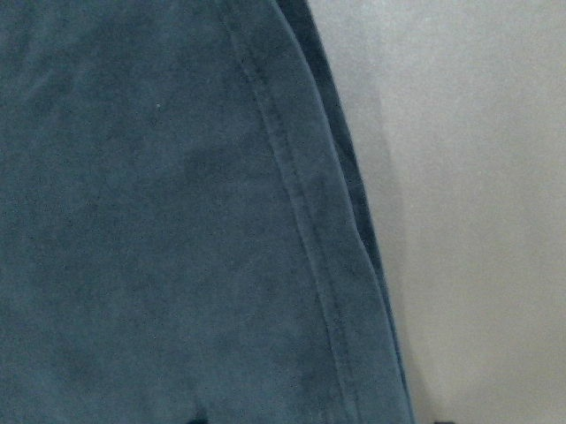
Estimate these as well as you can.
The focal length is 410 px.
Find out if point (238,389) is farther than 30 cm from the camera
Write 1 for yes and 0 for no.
0
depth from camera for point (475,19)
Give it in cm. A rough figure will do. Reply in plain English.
The distance between the lens and point (475,19) is 14 cm.
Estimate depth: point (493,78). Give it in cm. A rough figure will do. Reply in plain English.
Point (493,78) is at a depth of 14 cm.
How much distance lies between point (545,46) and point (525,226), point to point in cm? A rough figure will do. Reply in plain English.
The segment joining point (545,46) and point (525,226) has a length of 6 cm.
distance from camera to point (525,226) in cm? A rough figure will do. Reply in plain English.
The distance between the lens and point (525,226) is 14 cm.
